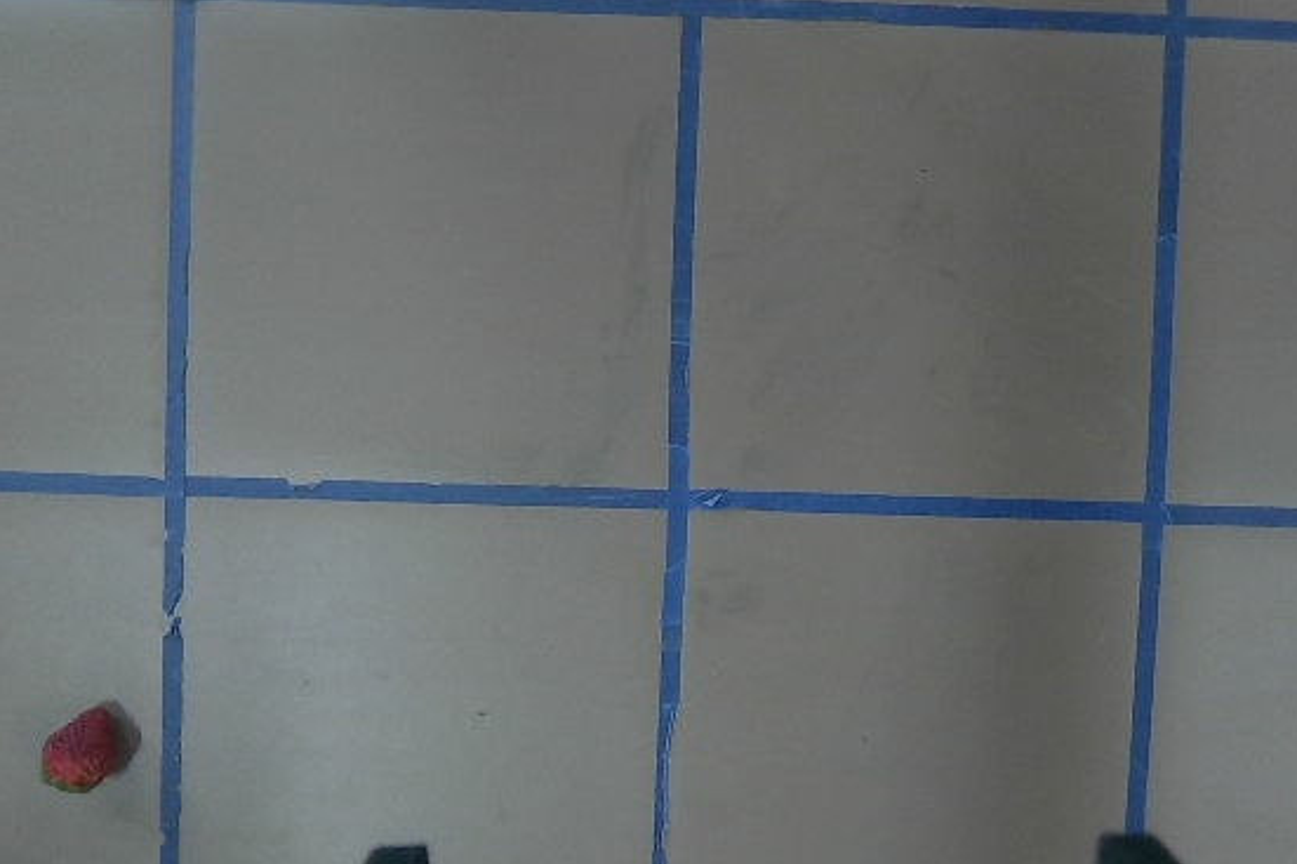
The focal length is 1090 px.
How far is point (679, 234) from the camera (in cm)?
52.6
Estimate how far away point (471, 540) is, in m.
0.529
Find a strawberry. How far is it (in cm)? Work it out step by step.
Position in the image: (88, 749)
Opposite edges: (64, 728), (102, 779)
Span in the image = sqrt((102 - 64)^2 + (779 - 728)^2) = 64 px
True span: about 3.0 cm
Depth = focal length * true span / span in the image = 1090 * 3.0 / 64 = 51.1 cm
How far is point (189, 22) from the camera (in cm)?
51.8
